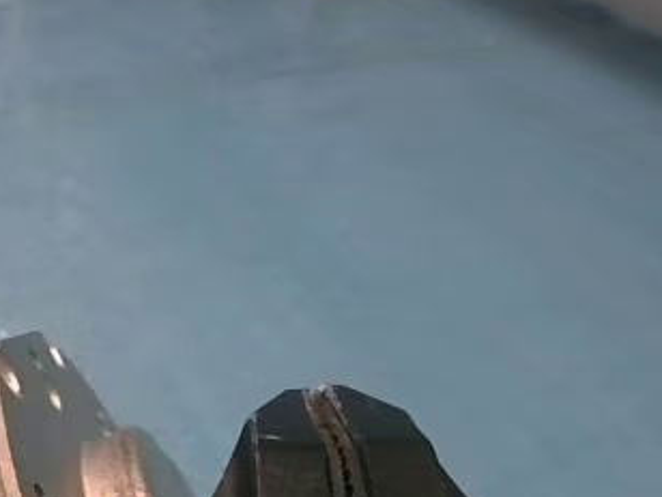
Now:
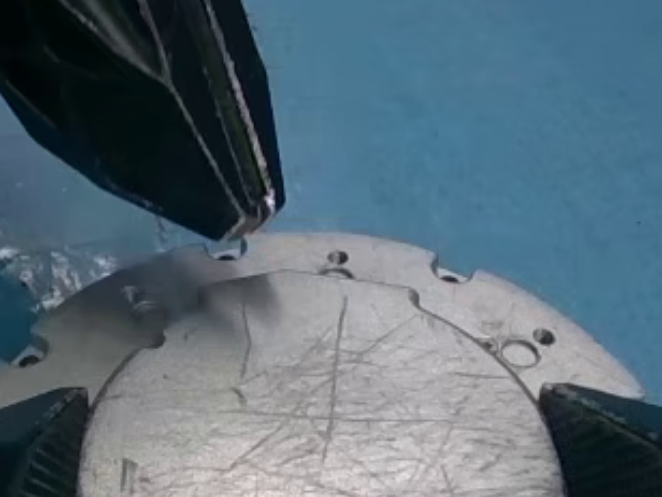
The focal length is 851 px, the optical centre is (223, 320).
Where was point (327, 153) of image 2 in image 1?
out of view
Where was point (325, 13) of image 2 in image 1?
[144, 358]
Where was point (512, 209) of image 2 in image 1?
out of view
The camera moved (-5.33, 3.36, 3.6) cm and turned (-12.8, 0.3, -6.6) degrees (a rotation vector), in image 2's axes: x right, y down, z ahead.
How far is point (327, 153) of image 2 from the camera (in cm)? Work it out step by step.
In image 1: out of view, so can't triangulate
Depth ≈ 20.1 cm
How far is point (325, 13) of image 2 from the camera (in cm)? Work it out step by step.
In image 1: (144, 358)
Lens distortion: small
Without the rotation = (144, 358) rotated by (12.8, -0.3, 6.6) degrees = (145, 157)
Disparity in x = 145 − 325 = -180 px
Pixels from centre = 145 − 223 = -78 px
Depth = (focal length × move right − pixels from centre × move ahead) / disparity = (851 × (-5.33) − (-78) × 3.6) / (-180) = (-4535.83 − (-280.8)) / (-180) = -4255.03 / (-180) = 23.6 cm
